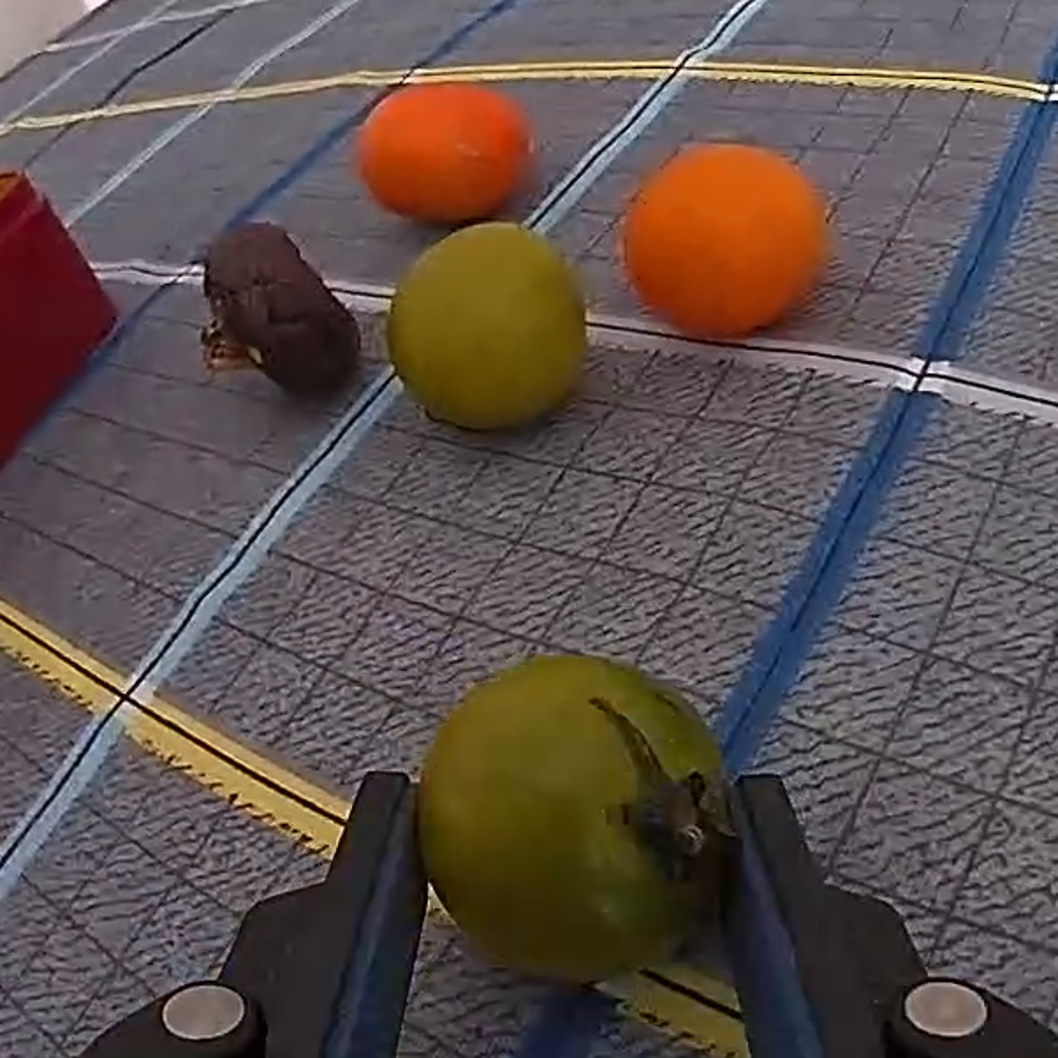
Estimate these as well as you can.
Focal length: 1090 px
Query: Estimate the orange fruit seen at (727, 233)'s real width, not how big it looks in the image.
A. 37 millimetres
B. 75 millimetres
C. 152 millimetres
Result: A. 37 millimetres
Query: Give your best guess for how wide the green fruit seen at (492, 303) is.
A. 35 millimetres
B. 75 millimetres
Result: A. 35 millimetres
